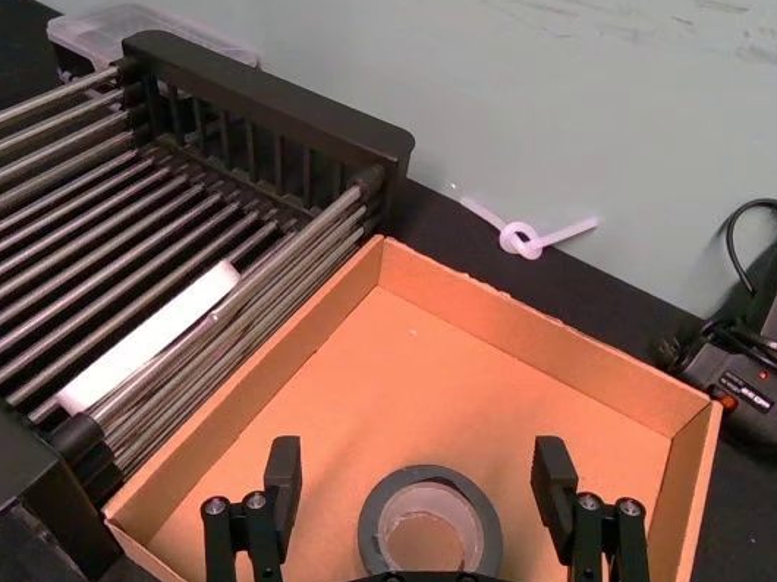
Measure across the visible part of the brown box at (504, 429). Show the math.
Real span ≈ 23.5 cm
Opposite edges: (189, 420), (715, 435)
Span in pixels = sqrt((715 - 189)^2 + (435 - 420)^2) = 526 px
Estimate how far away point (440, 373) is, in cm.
32.0
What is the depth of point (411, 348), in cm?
33.1
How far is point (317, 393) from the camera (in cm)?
30.2
